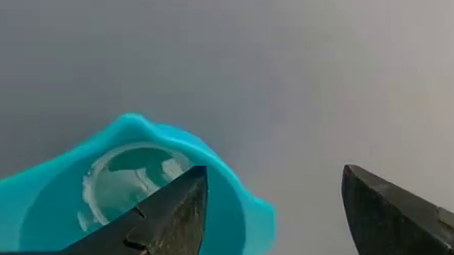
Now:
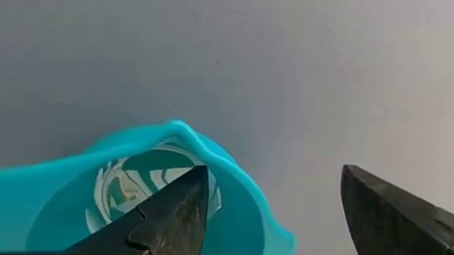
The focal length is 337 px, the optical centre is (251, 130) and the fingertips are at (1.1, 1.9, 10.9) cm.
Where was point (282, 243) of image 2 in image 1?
[263, 215]
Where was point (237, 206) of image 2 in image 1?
[216, 192]
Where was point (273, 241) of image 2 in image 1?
[254, 216]
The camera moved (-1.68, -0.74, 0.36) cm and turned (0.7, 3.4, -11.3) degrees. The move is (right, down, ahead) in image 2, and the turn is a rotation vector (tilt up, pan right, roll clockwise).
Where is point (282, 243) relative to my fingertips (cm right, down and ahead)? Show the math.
In image 1: (263, 215)
Lens distortion: small
With the camera's turn undone = (263, 215) rotated by (-0.7, -3.4, 11.3) degrees = (226, 218)
Disparity in x = 226 − 282 = -56 px
Pixels from centre = 226 − 251 = -25 px
Depth = (focal length × move right − pixels from centre × move ahead) / disparity = (337 × (-1.68) − (-25) × 0.36) / (-56) = (-566.16 − (-9)) / (-56) = -557.16 / (-56) = 9.9 cm
Right of the camera = (x − centre x) × depth / focal length = (282 − 251) × 9.9 / 337 = 0.9 cm
Down from the camera = (y − centre y) × depth / focal length = (243 − 130) × 9.9 / 337 = 3.3 cm
Offset = (right, down, depth) − fingertips = (0.9, 3.3, 9.9) − (1.1, 1.9, 10.9) = (-0.2, 1.4, -1.0) cm
Between the fingers? maybe
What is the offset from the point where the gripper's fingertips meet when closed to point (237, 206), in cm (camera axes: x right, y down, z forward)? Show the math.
In image 1: (216, 192)
Lens distortion: small
With the camera's turn undone = (216, 192) rotated by (-0.7, -3.4, 11.3) degrees = (184, 187)
Disparity in x = 184 − 237 = -53 px
Pixels from centre = 184 − 251 = -67 px
Depth = (focal length × move right − pixels from centre × move ahead) / disparity = (337 × (-1.68) − (-67) × 0.36) / (-53) = (-566.16 − (-24.12)) / (-53) = -542.04 / (-53) = 10.2 cm
Right of the camera = (x − centre x) × depth / focal length = (237 − 251) × 10.2 / 337 = -0.4 cm
Down from the camera = (y − centre y) × depth / focal length = (206 − 130) × 10.2 / 337 = 2.3 cm
Offset = (right, down, depth) − fingertips = (-0.4, 2.3, 10.2) − (1.1, 1.9, 10.9) = (-1.5, 0.4, -0.7) cm
Between the fingers? yes
